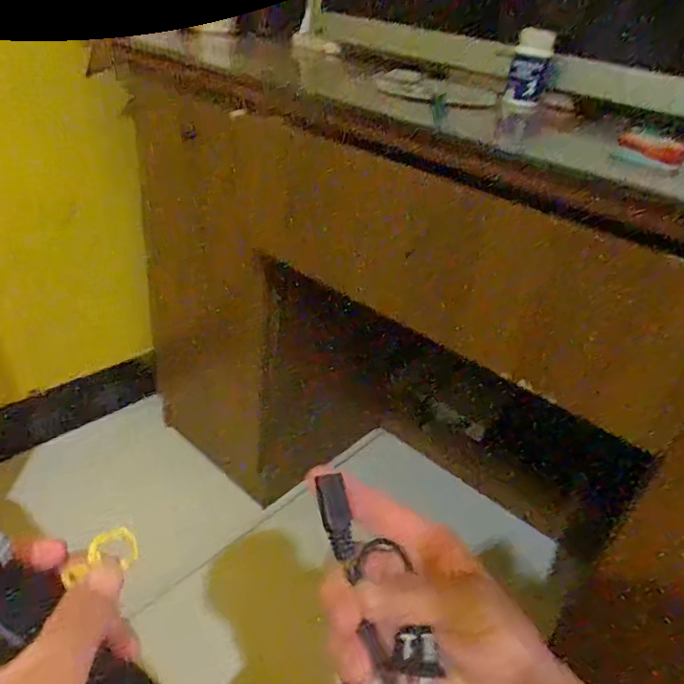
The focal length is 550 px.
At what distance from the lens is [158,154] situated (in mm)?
1042

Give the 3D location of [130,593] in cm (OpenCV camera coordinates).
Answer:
(-44.5, 53.0, 116.7)

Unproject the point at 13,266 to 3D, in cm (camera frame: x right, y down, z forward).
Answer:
(-63.2, -14.5, 106.7)

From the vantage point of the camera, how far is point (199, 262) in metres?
1.096

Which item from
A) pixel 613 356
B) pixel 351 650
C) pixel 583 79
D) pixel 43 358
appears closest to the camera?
pixel 351 650

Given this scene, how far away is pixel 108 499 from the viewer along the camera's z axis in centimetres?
122.0

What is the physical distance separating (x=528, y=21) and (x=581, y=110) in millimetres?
131

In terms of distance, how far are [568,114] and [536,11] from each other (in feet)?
0.447

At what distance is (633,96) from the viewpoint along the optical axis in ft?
2.152

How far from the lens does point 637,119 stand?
660mm

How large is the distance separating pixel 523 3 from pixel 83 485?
3.919 ft

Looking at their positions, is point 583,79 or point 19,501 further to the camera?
point 19,501

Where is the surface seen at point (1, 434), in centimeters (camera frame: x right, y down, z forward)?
(-69.9, 19.0, 113.8)

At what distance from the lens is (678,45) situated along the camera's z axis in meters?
0.579

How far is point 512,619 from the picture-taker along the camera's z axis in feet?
0.867

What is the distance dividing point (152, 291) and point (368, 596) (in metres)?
1.001

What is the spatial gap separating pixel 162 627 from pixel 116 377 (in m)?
0.532

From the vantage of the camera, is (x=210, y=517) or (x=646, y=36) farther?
(x=210, y=517)

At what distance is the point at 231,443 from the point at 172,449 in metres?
0.164

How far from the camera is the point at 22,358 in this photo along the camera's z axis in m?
1.135

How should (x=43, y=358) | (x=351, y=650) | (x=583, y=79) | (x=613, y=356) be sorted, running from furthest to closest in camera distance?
1. (x=43, y=358)
2. (x=583, y=79)
3. (x=613, y=356)
4. (x=351, y=650)

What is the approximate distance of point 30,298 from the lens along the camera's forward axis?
1.104 meters
